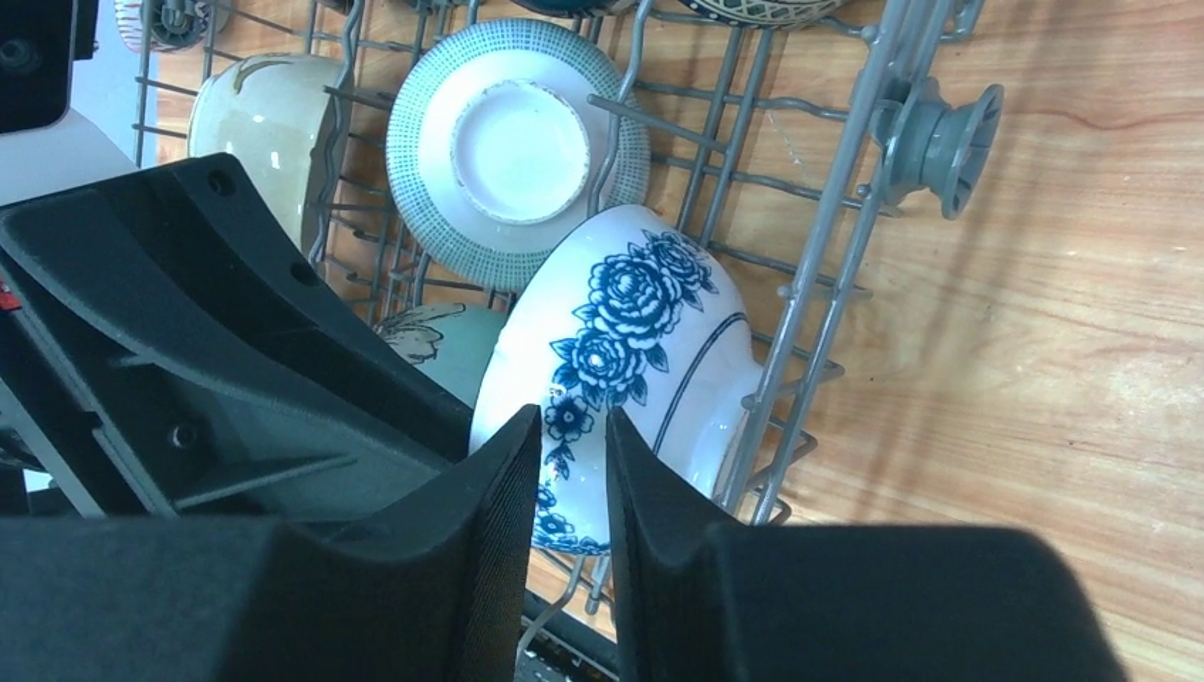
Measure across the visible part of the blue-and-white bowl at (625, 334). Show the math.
Actual span ≈ 9.2 cm
Edges: (556, 548), (676, 232)
Span in pixels = √((676 − 556)² + (548 − 232)²) = 338 px
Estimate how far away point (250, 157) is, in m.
0.307
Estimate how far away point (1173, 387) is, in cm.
17.4
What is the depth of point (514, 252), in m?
0.230
